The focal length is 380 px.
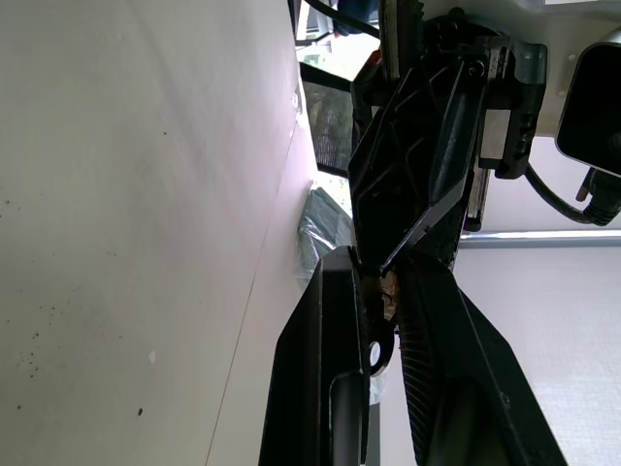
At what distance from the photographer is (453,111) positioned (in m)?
0.10

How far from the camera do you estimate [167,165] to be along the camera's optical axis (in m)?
0.22

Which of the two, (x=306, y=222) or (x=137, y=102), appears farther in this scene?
(x=306, y=222)

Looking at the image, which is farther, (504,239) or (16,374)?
(504,239)

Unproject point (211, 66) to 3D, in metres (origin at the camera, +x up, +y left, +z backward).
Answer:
(0.125, 0.070, -0.279)

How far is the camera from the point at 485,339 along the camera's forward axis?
65 mm

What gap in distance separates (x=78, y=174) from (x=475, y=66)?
0.15 metres

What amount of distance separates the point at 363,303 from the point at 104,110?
160mm

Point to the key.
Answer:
(375, 355)

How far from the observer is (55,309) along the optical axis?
14.1 cm

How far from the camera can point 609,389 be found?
0.64 meters

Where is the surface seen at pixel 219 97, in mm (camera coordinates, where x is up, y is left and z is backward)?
(107, 66, -293)

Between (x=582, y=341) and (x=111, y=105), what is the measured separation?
32.91 inches

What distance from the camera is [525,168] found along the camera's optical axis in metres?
0.14

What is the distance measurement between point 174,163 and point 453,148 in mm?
180

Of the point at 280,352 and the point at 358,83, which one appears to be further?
the point at 358,83

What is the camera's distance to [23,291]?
0.13 m

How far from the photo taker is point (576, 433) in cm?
61.3
